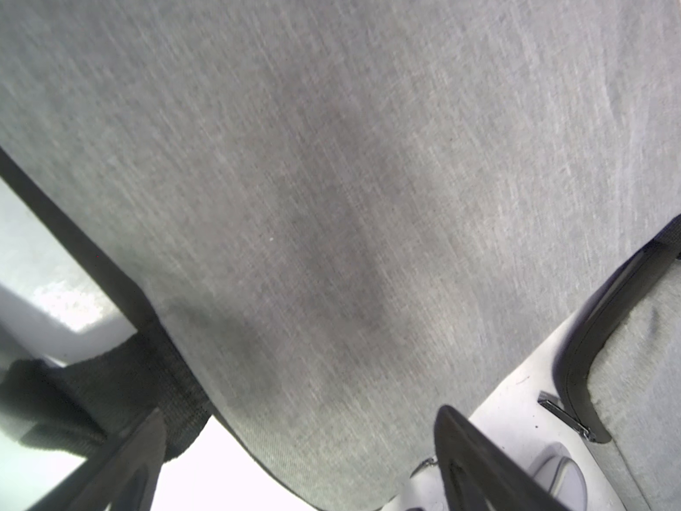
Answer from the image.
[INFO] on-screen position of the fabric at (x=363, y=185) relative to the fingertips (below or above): above
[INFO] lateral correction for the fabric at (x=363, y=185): right
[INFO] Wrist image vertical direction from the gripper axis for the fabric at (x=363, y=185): up
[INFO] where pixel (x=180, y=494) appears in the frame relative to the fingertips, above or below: below
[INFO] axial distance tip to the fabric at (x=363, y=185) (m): 0.06
